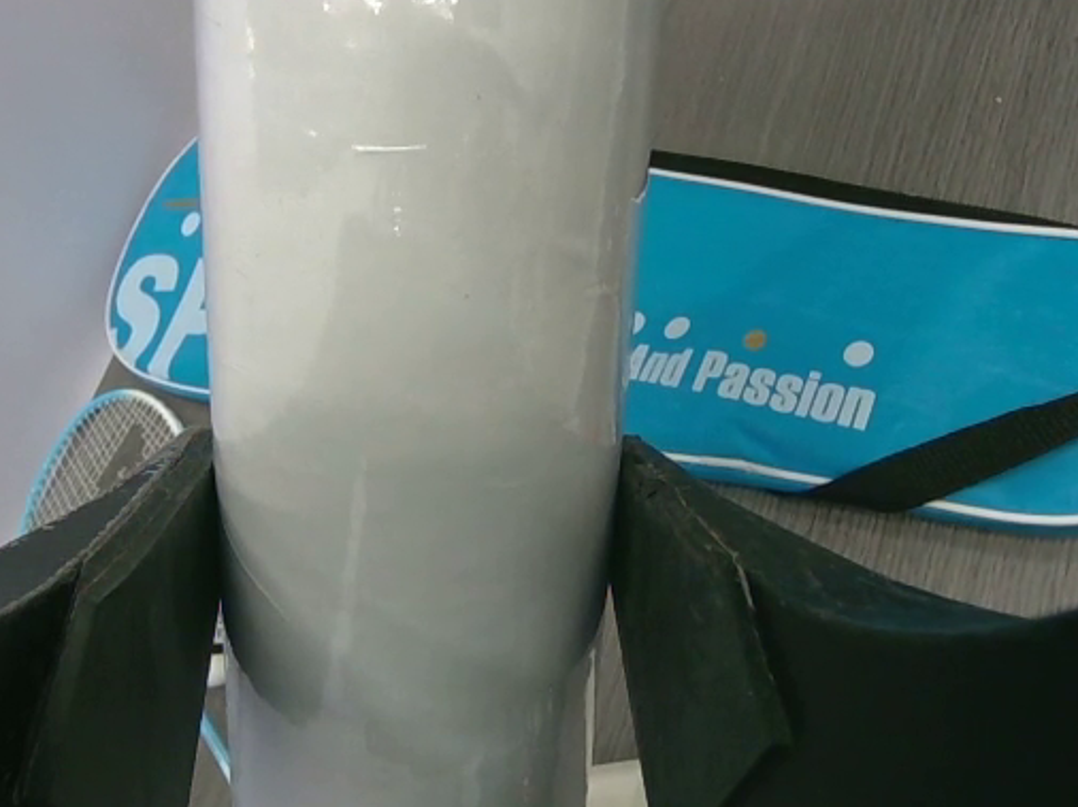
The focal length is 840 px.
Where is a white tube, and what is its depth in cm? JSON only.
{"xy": [431, 7], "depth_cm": 9.1}
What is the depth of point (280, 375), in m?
0.105
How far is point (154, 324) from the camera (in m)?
0.640
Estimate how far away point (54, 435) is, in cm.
71.1
